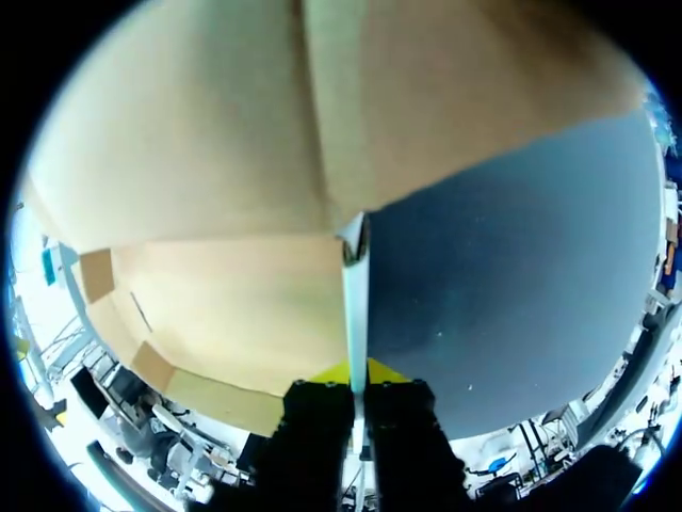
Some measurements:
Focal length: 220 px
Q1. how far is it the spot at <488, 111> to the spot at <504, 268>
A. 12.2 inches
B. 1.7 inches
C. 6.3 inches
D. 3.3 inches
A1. D.

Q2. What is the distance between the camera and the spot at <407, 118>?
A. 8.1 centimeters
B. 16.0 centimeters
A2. A.

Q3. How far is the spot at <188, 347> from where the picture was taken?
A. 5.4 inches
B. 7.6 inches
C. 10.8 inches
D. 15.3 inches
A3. A.

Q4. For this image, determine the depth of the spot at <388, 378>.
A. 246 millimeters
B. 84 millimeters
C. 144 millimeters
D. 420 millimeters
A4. B.

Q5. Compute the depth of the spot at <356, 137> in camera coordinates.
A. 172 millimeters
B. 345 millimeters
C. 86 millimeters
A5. C.

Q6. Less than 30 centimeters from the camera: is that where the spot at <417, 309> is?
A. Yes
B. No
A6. A.

